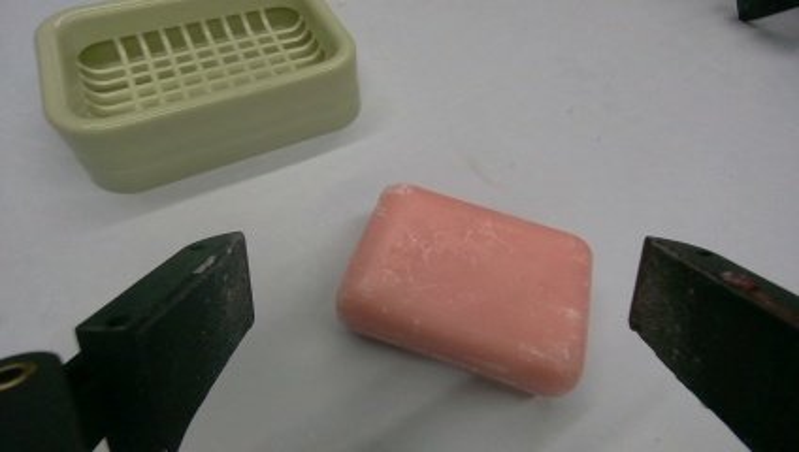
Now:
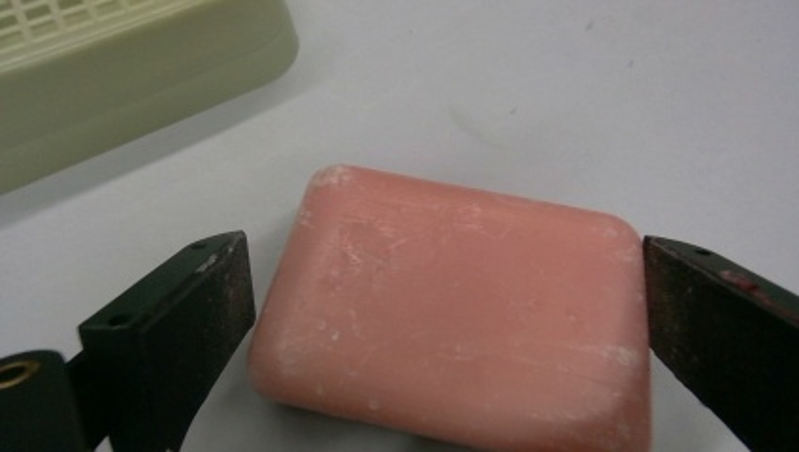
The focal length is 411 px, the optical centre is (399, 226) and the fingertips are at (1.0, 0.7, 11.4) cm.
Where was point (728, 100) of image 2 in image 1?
[666, 170]
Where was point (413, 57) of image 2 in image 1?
[443, 121]
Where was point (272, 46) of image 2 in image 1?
[344, 106]
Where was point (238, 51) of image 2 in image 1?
[323, 107]
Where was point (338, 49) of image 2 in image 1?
[389, 111]
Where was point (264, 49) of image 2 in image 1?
[340, 107]
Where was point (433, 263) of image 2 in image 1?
[456, 247]
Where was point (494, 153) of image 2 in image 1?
[498, 191]
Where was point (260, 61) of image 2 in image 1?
[336, 115]
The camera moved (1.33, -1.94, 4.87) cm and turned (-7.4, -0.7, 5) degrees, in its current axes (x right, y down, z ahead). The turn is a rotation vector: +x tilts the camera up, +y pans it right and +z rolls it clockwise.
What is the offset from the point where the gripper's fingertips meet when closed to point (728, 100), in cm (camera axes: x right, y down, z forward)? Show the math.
Same point in image 1: (666, 170)
Lens distortion: small
With the camera's turn undone = (666, 170) rotated by (7.4, 0.7, -5) degrees = (673, 89)
Disparity in x = 673 - 728 = -55 px
Pixels from centre = 673 - 399 = 274 px
Depth = (focal length * move right - pixels from centre * move ahead) / disparity = (411 * 1.33 - 274 * 4.87) / (-55) = (546.63 - 1334.38) / (-55) = -787.75 / (-55) = 14.3 cm
Right of the camera = (x - centre x) * depth / focal length = (728 - 399) * 14.3 / 411 = 11.4 cm
Down from the camera = (y - centre y) * depth / focal length = (100 - 226) * 14.3 / 411 = -4.4 cm
From the fingertips = (right, down, depth) - fingertips = (11.4, -4.4, 14.3) - (1.0, 0.7, 11.4) = (10.4, -5.1, 2.9) cm
If I closed now, would that point be between the fingertips? no
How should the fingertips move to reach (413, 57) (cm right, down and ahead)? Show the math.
Same point in image 1: (443, 121)
Lens distortion: small
With the camera's turn undone = (443, 121) rotated by (7.4, 0.7, -5) degrees = (438, 58)
Disparity in x = 438 - 413 = 25 px
Pixels from centre = 438 - 399 = 39 px
Depth = (focal length * move right - pixels from centre * move ahead) / disparity = (411 * 1.33 - 39 * 4.87) / 25 = (546.63 - 189.93) / 25 = 356.7 / 25 = 14.3 cm
Right of the camera = (x - centre x) * depth / focal length = (413 - 399) * 14.3 / 411 = 0.5 cm
Down from the camera = (y - centre y) * depth / focal length = (57 - 226) * 14.3 / 411 = -5.9 cm
From the fingertips = (right, down, depth) - fingertips = (0.5, -5.9, 14.3) - (1.0, 0.7, 11.4) = (-0.5, -6.6, 2.9) cm
If I closed now, would that point be between the fingertips? no
